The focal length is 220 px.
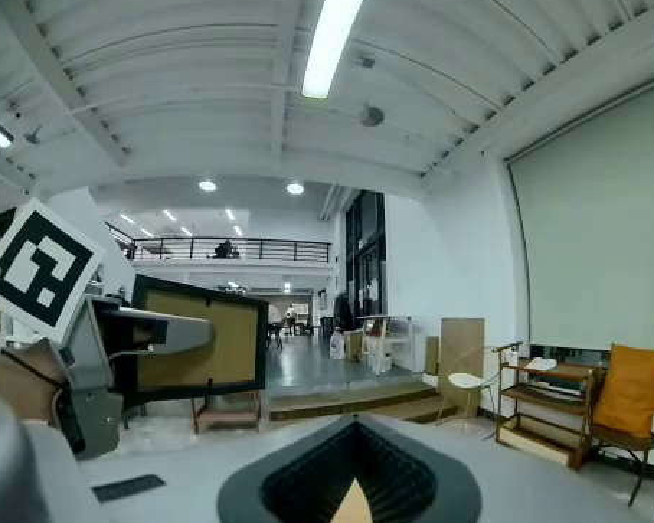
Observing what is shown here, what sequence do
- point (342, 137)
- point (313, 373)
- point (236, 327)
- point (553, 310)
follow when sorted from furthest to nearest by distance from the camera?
point (313, 373) → point (342, 137) → point (553, 310) → point (236, 327)

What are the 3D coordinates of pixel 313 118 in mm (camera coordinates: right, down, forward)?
(-164, -1450, 2107)

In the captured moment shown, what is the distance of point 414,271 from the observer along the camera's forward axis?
3.08m

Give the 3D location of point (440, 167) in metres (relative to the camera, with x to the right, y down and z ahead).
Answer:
(1.383, -1.241, 2.515)

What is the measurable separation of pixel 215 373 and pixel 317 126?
252.2 cm

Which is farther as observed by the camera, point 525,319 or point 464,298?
point 464,298

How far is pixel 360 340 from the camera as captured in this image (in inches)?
137.22

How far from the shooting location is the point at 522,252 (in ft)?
5.16

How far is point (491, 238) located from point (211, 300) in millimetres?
2334

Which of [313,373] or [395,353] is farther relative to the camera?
[395,353]

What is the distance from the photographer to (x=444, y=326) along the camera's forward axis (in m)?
2.25

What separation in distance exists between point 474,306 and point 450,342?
52.2 cm

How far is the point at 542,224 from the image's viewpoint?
1427mm

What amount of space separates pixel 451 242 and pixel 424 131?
129.1cm

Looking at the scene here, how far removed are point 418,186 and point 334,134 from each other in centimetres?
135.4

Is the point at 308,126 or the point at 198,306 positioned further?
the point at 308,126

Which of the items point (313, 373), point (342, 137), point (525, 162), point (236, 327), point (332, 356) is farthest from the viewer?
point (332, 356)

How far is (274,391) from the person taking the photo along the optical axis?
6.693 feet

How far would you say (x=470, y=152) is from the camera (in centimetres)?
201.5

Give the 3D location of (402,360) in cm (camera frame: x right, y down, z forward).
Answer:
(105.9, 138.8, 272.7)

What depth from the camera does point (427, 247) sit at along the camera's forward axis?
2.83 m

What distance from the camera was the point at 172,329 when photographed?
159mm

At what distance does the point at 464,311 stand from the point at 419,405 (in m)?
1.12
